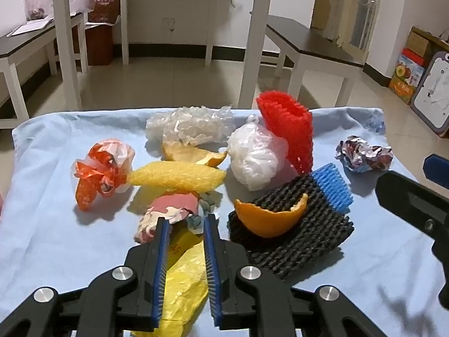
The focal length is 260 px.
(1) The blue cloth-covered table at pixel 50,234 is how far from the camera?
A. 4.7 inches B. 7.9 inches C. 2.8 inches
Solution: B
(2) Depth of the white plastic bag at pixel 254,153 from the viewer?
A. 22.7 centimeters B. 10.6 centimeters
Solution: A
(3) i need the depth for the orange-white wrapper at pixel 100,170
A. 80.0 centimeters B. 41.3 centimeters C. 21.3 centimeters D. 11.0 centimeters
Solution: C
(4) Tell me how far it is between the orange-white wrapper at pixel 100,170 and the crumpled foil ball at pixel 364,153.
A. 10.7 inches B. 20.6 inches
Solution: A
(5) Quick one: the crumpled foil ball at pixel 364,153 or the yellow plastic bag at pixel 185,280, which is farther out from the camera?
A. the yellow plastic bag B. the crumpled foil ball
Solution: B
